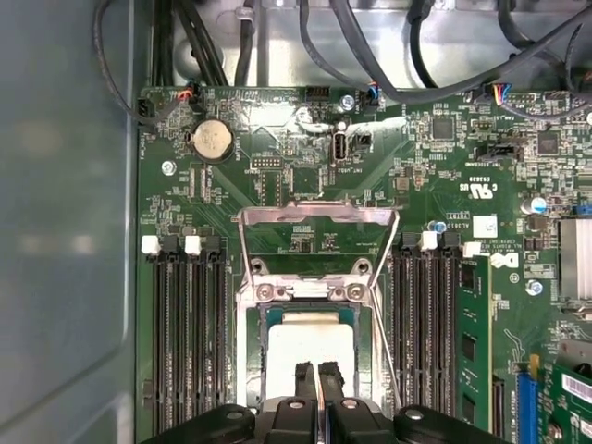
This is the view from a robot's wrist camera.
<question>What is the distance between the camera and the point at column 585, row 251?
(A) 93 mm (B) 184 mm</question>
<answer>B</answer>
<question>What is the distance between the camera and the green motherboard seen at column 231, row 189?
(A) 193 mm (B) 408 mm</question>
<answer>A</answer>
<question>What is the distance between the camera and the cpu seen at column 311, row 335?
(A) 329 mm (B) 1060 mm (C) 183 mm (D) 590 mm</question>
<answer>C</answer>
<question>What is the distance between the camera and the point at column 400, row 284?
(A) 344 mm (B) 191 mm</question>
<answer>B</answer>
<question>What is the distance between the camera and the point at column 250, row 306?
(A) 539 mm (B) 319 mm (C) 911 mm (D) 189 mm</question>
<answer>D</answer>
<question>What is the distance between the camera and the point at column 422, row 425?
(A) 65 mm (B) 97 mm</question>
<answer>B</answer>
